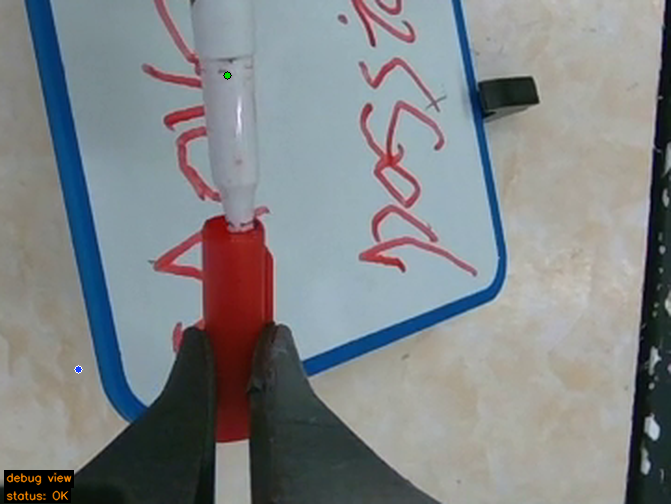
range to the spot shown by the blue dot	39.5 centimetres
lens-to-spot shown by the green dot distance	12.3 centimetres
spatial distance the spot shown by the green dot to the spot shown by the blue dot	30.7 centimetres
